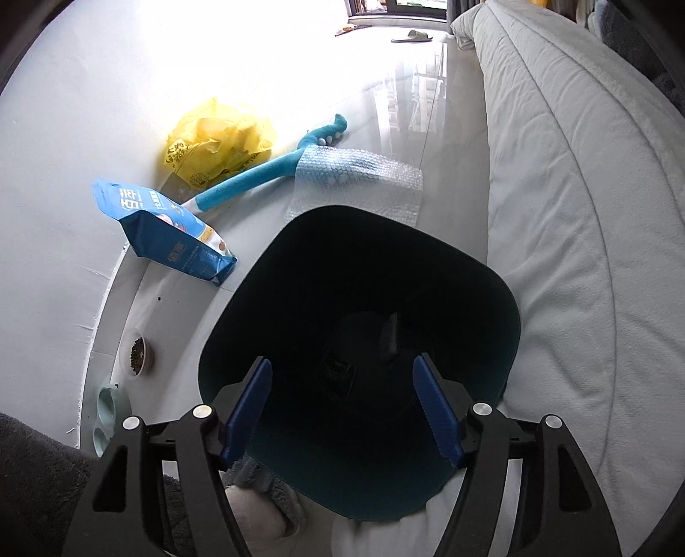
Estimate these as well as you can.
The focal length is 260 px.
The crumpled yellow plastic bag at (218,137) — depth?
about 576 millimeters
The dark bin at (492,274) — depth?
about 178 millimeters
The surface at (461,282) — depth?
about 196 millimeters
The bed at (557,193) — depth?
about 125 millimeters
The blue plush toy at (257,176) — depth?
about 598 millimeters
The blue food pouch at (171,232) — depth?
about 391 millimeters
